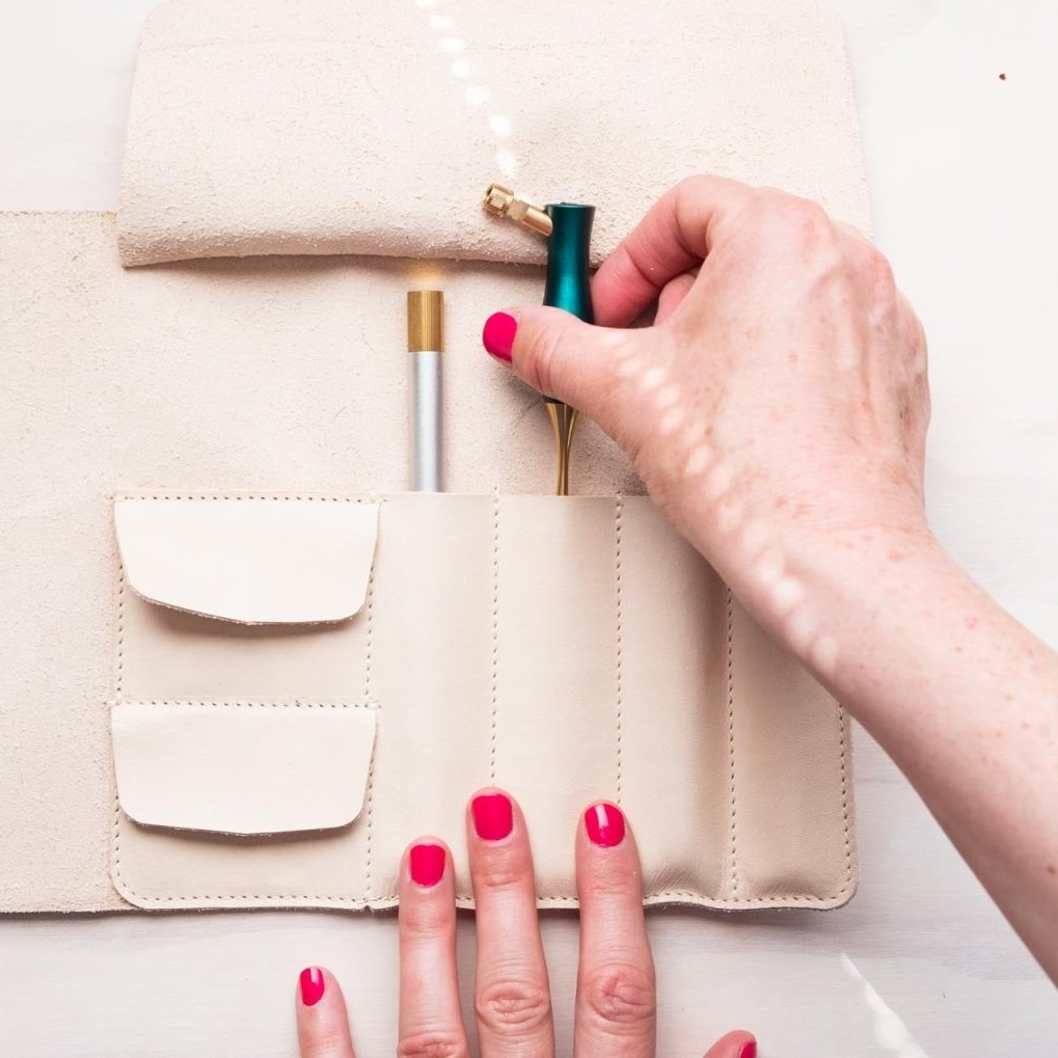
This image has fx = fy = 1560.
1. Let's figure out how wide the silver pen barrel near [425, 386] is. Answer in cm.
0.7
2. Looking at the teal green pen near [557, 285], how wide is it in cm?
1.1
3. What distance is the silver pen barrel near [425, 386] from the camera at in cm?
40.9
4. Say how far the cream leather case near [451, 699] is from the silver pen barrel near [425, 386]. Answer in cm.
8.2
